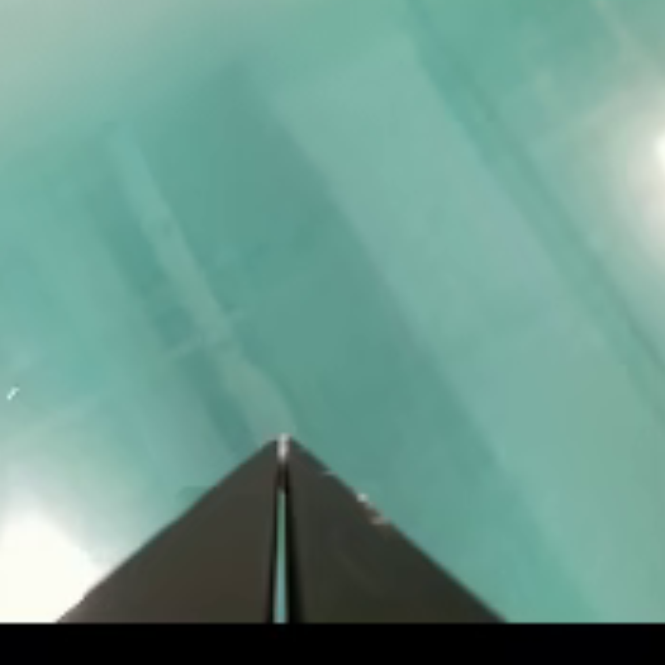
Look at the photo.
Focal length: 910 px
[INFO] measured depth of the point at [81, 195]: 510 millimetres
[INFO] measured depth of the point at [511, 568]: 486 millimetres
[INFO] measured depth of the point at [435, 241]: 520 millimetres
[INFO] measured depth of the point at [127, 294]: 500 millimetres
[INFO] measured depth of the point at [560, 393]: 504 millimetres
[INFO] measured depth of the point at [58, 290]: 496 millimetres
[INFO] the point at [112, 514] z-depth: 469 millimetres
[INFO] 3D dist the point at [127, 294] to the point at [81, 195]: 64 millimetres
